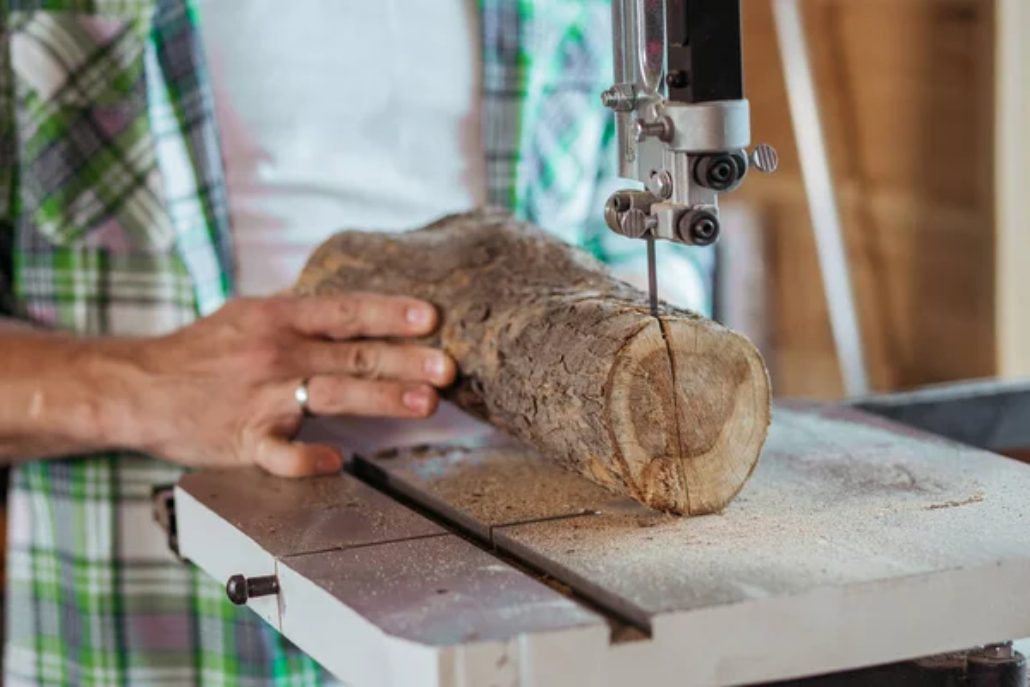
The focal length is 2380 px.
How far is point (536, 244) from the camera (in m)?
1.287
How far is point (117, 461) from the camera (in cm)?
141.2
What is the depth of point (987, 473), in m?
1.144
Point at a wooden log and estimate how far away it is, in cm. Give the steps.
Position in the image: (570, 354)
Edges: (340, 234), (756, 461)
Size in the image = √((756 - 340)² + (461 - 234)²) = 474 px
True size ≈ 23.0 cm
Distance = focal length · true size / size in the image = 2380 · 23.0 / 474 = 115.5 cm
